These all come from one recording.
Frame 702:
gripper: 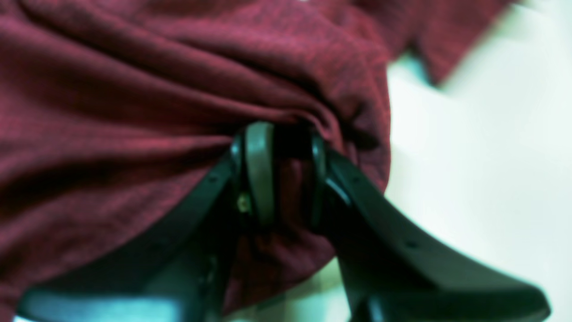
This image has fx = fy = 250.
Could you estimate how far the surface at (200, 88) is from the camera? 10.5 cm
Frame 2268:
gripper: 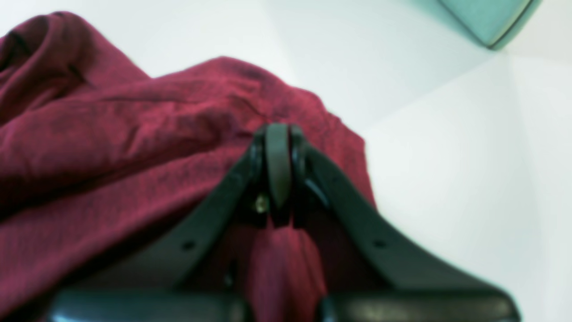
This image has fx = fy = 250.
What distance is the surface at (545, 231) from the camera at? 15.5 cm
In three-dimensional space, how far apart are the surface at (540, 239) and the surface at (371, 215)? 16.5 cm
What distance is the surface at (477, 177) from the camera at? 16.7 cm
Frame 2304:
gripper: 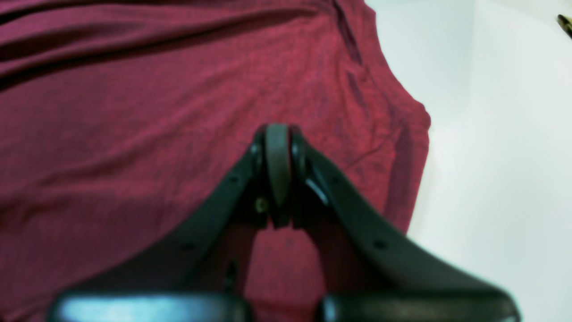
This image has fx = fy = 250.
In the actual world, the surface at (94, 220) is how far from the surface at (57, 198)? 2.5 cm
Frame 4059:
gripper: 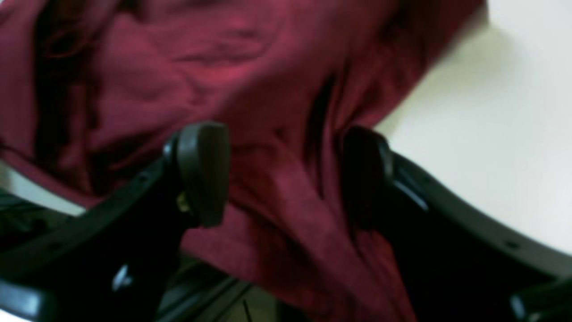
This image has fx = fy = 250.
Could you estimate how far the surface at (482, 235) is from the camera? 5.3 cm
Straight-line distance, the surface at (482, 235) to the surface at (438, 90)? 8.3 cm
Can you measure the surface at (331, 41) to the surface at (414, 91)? 4.4 cm
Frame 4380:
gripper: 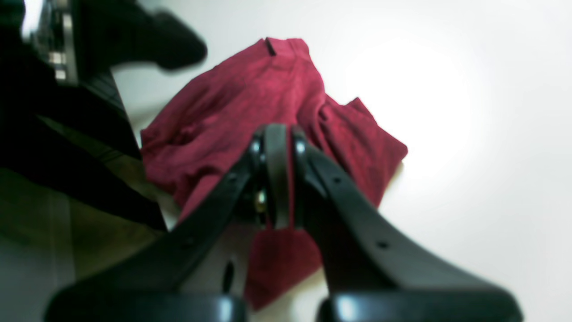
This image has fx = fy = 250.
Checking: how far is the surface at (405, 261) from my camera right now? 5.1 cm
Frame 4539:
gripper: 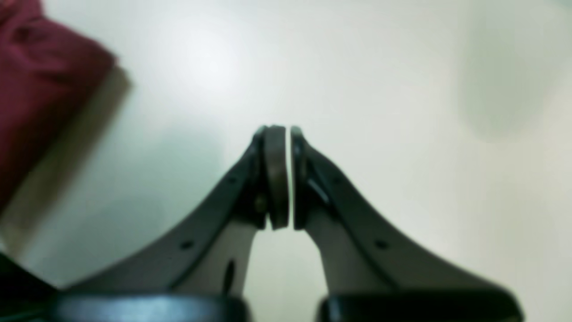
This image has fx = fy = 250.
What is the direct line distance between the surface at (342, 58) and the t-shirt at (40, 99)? 26.1 cm
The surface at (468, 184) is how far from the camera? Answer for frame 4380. 16.1 cm
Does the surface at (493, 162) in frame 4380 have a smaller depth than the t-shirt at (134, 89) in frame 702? No
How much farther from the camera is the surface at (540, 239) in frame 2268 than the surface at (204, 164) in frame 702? 4.2 cm
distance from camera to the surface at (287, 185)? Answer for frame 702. 9.9 cm
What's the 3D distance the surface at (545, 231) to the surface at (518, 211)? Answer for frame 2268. 1.9 cm
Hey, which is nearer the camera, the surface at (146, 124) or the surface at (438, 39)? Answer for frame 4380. The surface at (438, 39)
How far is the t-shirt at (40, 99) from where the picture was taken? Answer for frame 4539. 19.9 cm
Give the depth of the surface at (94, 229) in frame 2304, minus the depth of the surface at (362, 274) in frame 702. 7.3 cm
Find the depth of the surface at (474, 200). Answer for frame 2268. 15.9 cm
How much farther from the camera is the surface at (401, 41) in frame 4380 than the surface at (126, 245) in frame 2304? 8.1 cm
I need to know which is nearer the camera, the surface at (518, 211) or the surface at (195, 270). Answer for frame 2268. The surface at (195, 270)
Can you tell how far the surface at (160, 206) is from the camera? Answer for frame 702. 10.5 cm
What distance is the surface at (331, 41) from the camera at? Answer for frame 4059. 10.1 cm
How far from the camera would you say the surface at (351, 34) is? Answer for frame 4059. 10.1 cm
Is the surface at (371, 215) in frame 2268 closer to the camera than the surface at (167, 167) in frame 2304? Yes
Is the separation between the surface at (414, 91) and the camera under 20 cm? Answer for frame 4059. Yes
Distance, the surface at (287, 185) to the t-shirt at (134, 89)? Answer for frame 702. 7.5 cm
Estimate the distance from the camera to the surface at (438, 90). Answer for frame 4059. 11.4 cm
